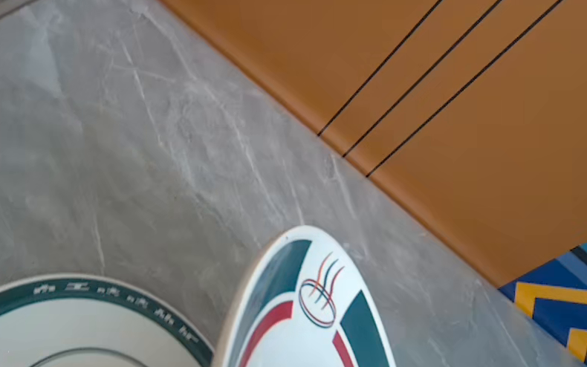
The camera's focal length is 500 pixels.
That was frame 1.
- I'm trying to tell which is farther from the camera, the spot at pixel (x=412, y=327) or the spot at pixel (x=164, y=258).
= spot at pixel (x=412, y=327)
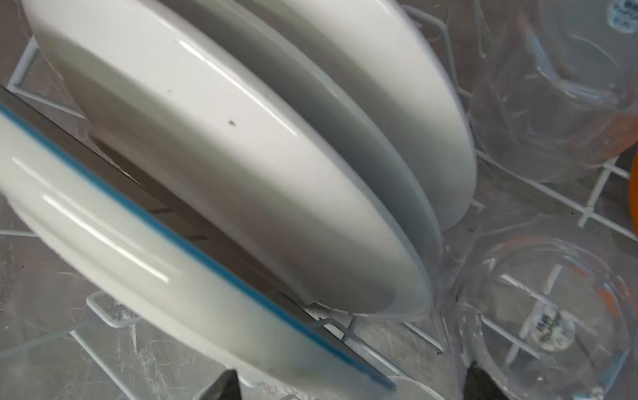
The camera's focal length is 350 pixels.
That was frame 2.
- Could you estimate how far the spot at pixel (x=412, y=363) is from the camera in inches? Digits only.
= 8.9
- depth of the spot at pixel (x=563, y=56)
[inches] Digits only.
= 4.4
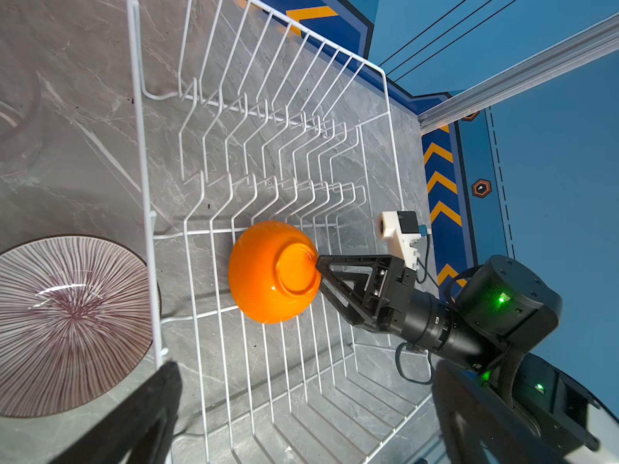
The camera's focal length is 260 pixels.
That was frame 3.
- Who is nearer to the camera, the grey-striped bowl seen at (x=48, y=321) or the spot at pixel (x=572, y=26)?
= grey-striped bowl seen at (x=48, y=321)
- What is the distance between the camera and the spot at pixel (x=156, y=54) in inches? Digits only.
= 11.7
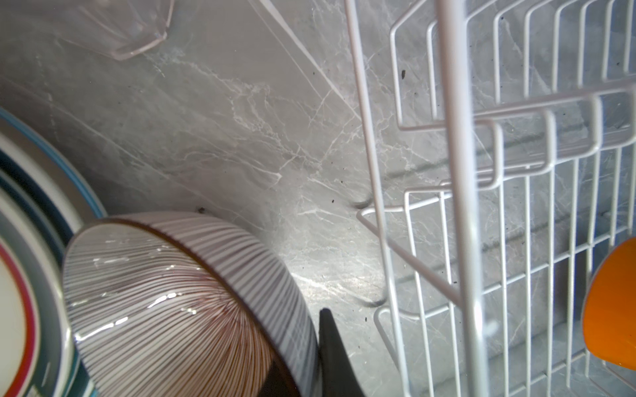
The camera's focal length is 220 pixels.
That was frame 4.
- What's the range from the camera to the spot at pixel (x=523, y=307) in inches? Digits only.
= 8.8
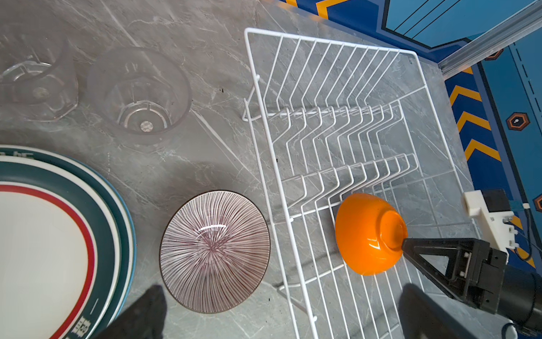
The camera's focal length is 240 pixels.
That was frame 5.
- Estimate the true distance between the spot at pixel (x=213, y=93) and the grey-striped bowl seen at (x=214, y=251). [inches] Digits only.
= 8.1
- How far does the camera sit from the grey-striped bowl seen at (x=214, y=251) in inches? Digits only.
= 11.9
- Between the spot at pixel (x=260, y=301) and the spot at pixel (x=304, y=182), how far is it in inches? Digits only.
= 6.6
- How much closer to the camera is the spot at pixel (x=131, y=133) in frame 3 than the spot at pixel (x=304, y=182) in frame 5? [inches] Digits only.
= 4.3
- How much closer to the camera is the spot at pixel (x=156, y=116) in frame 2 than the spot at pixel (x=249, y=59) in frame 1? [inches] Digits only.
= 19.1
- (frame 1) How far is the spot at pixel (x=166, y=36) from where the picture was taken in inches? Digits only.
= 20.0
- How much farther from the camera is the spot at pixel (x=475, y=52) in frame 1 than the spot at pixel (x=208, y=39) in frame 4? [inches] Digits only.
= 15.4
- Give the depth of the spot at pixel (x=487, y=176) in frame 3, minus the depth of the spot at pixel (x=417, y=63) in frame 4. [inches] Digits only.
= 19.2
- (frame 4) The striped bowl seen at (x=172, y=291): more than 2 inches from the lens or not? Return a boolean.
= true
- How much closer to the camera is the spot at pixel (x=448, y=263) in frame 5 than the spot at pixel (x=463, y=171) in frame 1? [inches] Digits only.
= 11.8
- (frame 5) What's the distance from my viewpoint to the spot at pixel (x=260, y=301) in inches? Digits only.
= 12.6
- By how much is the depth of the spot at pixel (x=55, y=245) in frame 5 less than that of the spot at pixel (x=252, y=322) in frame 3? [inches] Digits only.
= 3.9
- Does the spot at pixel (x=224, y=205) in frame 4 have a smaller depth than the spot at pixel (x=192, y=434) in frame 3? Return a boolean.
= true
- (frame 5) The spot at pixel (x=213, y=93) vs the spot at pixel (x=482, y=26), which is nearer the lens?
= spot at pixel (x=213, y=93)
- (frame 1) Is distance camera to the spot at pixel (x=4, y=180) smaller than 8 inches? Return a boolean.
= false
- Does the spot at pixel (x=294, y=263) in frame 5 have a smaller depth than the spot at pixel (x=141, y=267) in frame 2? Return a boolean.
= false
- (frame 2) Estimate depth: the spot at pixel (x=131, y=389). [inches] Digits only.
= 11.8
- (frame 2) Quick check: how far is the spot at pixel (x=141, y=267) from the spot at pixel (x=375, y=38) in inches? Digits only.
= 3.1
